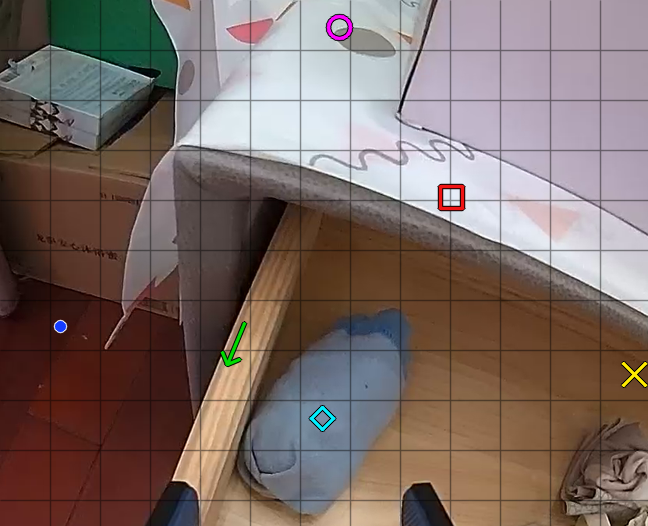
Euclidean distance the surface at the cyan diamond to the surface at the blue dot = 53.3 centimeters.
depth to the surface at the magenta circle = 23.4 centimeters.
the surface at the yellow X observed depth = 31.6 centimeters.
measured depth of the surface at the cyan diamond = 19.1 centimeters.
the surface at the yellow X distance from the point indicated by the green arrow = 32.0 centimeters.
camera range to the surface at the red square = 15.7 centimeters.
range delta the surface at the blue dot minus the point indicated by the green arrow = 40.9 centimeters.
